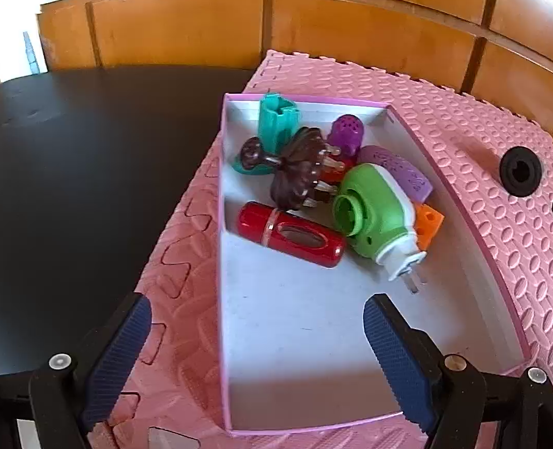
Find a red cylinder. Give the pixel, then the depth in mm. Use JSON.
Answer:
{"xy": [290, 236], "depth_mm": 199}

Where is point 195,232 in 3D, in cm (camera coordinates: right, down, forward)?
(-5.8, 0.6, 22.4)

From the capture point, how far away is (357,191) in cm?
19.7

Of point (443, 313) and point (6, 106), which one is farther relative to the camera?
point (6, 106)

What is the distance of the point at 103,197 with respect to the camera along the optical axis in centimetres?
26.7

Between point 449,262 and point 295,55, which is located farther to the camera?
point 295,55

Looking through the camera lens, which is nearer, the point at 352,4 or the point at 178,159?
the point at 178,159

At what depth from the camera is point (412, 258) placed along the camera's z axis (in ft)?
0.59

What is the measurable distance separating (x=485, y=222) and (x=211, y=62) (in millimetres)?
526

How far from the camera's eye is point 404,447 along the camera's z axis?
0.13 metres

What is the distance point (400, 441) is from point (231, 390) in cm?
10.0

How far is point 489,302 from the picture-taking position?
185 millimetres

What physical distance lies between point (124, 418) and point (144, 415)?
0.01m

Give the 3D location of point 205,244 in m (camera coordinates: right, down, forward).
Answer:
(-0.049, 0.014, 0.217)

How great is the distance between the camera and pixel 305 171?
0.20 metres

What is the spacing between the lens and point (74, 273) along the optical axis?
0.678ft

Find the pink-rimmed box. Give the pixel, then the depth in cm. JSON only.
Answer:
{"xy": [461, 210], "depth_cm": 22.3}

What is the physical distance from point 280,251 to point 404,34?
1.512 feet

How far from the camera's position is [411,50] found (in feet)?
1.49
